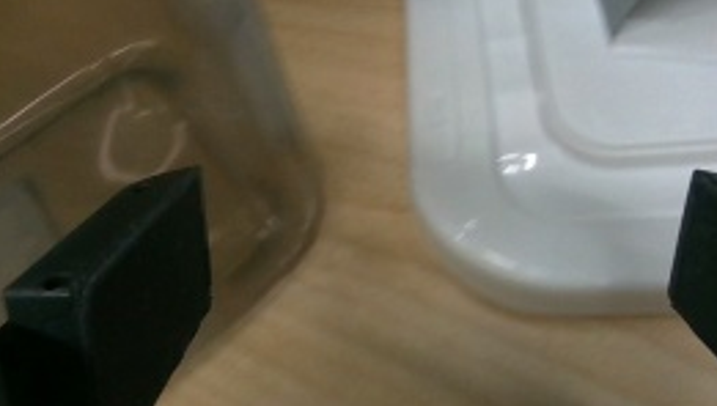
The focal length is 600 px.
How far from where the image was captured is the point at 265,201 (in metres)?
0.178

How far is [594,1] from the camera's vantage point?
17.4cm

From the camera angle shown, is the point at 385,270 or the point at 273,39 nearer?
the point at 385,270

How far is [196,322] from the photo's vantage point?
0.090 m

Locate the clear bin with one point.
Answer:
[34,80]

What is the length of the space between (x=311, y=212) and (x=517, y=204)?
5.9 centimetres

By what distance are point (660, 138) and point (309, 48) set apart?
117mm

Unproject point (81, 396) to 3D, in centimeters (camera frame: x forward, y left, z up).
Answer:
(6.6, 3.0, -2.1)

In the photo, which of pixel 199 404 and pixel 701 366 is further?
pixel 199 404

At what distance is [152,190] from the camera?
87mm

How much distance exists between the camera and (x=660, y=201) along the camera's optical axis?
0.457 feet

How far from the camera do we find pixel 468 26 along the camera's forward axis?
181mm

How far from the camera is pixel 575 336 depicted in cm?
13.7

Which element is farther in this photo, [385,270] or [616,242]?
[385,270]

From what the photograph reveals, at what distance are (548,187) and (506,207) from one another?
1.2 cm

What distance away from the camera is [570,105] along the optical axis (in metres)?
0.159

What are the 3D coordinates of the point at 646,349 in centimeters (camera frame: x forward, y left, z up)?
(13.2, -6.4, -3.3)
